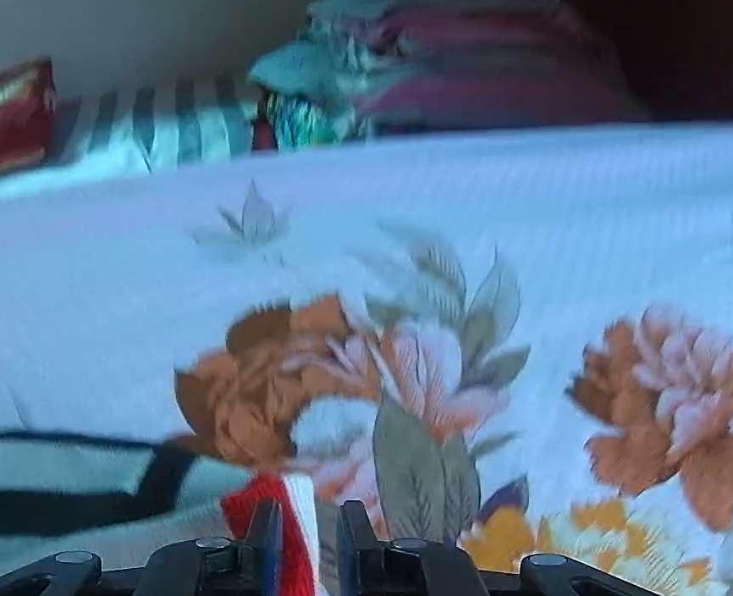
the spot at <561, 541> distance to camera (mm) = 184
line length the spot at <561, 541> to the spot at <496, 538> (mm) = 22
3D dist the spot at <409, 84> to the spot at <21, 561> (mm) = 743
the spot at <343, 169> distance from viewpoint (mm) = 386
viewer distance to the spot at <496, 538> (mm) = 186
